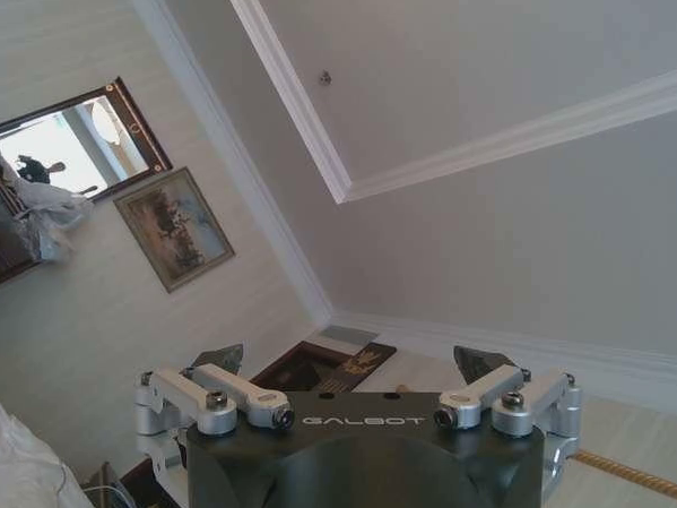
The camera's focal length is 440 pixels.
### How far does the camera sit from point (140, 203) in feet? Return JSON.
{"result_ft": 10.7}

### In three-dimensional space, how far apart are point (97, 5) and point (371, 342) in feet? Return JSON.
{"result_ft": 10.4}

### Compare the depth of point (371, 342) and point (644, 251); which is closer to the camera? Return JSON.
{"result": "point (644, 251)"}

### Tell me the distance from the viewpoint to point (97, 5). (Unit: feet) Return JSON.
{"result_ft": 10.4}

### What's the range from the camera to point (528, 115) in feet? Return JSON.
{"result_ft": 5.9}

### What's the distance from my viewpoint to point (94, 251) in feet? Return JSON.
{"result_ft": 10.2}

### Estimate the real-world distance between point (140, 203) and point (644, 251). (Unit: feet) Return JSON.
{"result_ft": 10.1}

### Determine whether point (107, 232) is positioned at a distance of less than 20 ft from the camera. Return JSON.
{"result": true}

